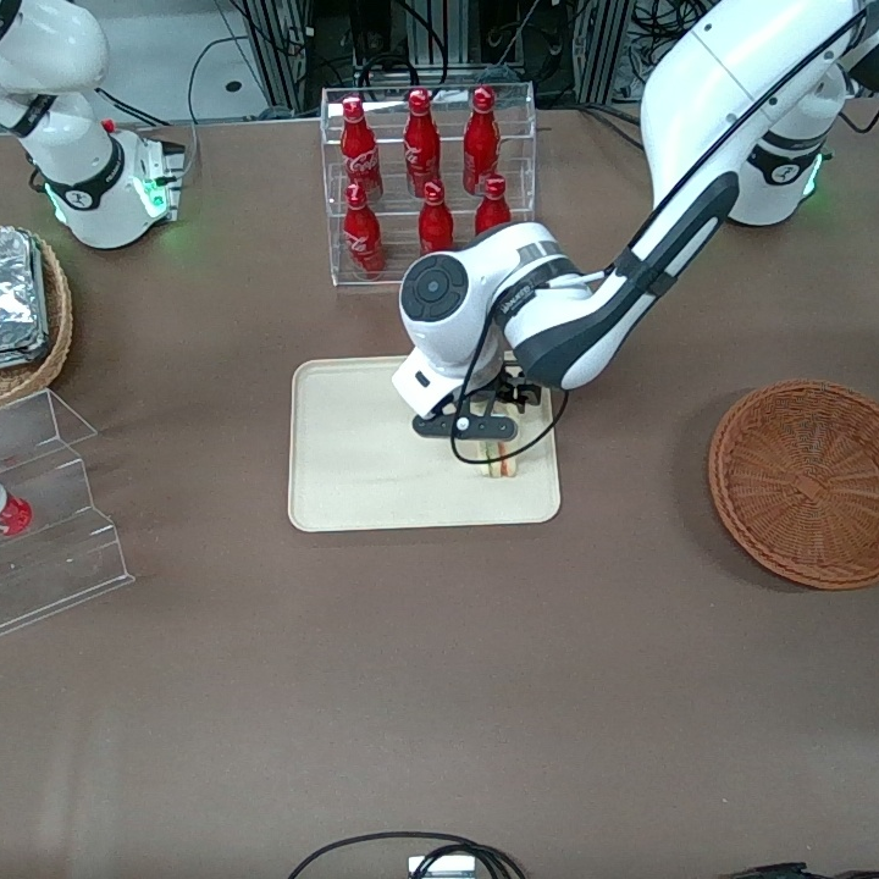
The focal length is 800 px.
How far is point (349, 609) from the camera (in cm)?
106.3
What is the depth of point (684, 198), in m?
0.675
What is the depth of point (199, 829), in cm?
96.6
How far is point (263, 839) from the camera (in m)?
0.961
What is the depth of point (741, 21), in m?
0.624
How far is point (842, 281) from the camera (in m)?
1.214
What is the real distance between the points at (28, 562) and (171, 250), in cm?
52.7
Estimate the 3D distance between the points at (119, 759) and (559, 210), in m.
1.010
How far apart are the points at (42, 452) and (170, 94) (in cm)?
154.7
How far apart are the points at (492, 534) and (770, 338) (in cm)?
50.9
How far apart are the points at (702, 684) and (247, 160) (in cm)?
107.5
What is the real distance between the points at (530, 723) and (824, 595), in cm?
41.4
